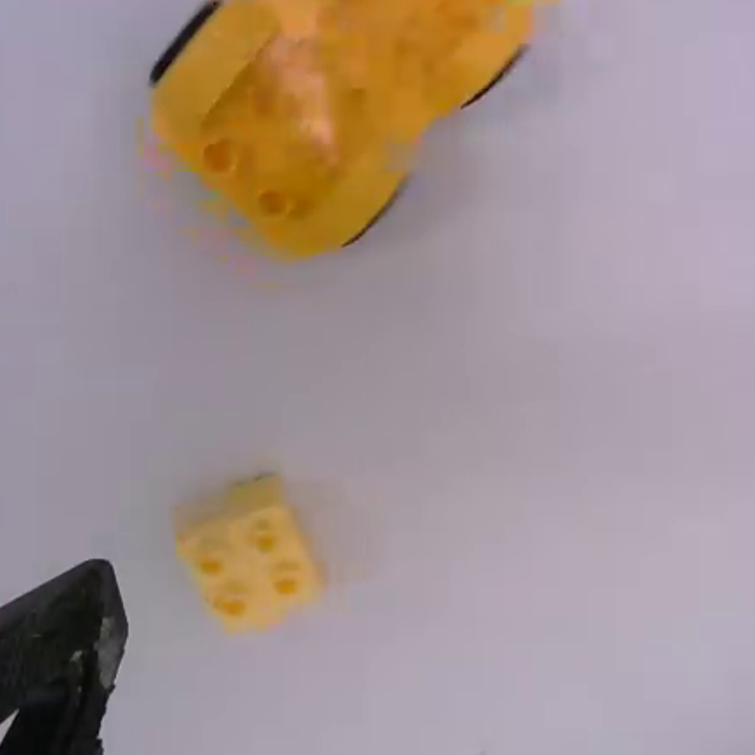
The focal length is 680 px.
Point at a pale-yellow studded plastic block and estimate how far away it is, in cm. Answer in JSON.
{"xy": [249, 559], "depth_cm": 19.8}
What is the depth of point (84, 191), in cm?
17.3
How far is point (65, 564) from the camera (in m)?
0.20
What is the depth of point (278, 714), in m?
0.24
